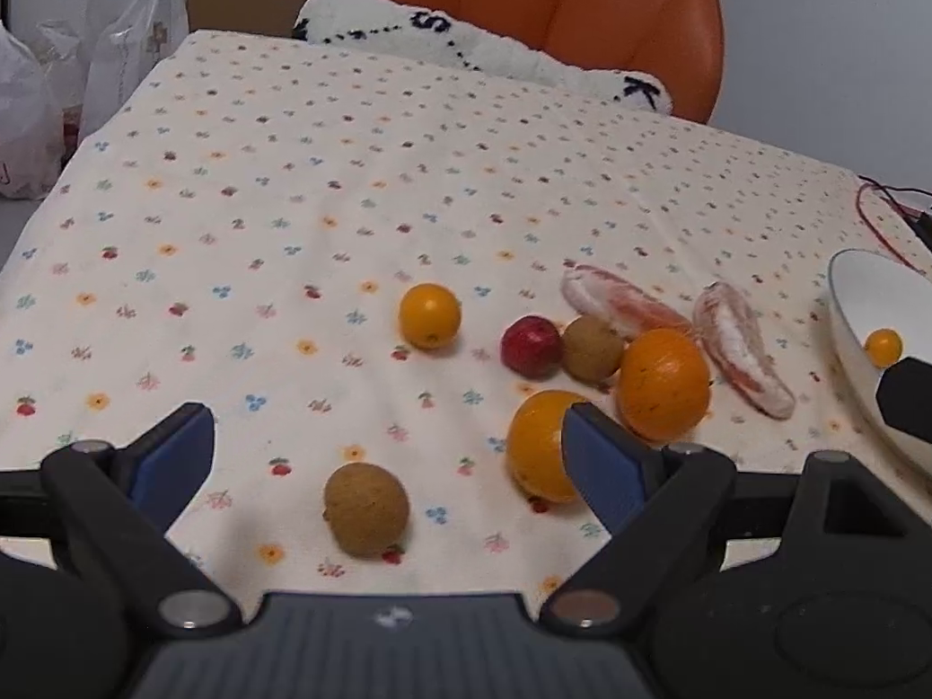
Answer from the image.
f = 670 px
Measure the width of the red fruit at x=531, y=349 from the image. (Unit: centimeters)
2.5 centimeters
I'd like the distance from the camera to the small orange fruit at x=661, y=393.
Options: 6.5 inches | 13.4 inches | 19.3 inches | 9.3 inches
9.3 inches
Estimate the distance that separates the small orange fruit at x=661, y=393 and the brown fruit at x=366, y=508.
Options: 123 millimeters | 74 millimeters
123 millimeters
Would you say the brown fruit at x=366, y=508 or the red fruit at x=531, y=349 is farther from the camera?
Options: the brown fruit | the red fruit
the red fruit
